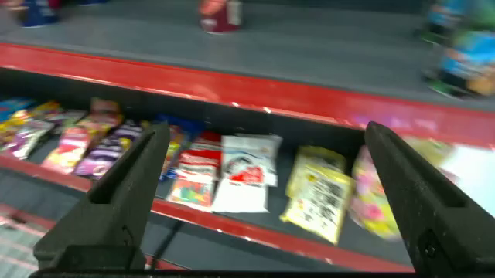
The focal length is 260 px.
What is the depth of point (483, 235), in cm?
6.8
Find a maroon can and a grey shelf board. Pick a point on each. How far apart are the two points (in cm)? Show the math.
Maroon can: pixel (220, 11), depth: about 40.6 cm
Grey shelf board: pixel (351, 49), depth: about 38.2 cm
Gap in the image plane: about 21.0 cm
Depth gap = 40.6 - 38.2 = 2.4 cm
Total distance = sqrt(gap in the image plane^2 + depth gap^2) = sqrt(21.0^2 + 2.4^2) = 21.1 cm
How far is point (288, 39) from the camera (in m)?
0.413
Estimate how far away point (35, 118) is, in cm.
94.5
